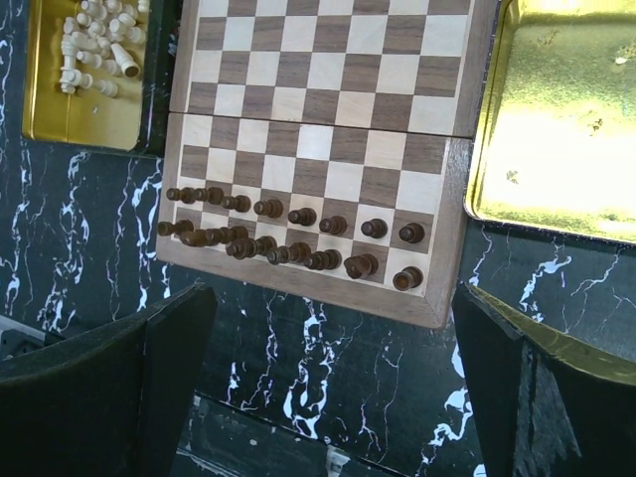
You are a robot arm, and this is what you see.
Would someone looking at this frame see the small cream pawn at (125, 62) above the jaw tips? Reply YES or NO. YES
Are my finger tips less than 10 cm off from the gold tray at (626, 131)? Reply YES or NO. NO
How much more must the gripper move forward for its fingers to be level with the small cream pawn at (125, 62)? about 344 mm
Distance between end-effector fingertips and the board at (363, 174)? about 205 mm
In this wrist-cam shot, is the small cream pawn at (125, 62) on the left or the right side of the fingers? left
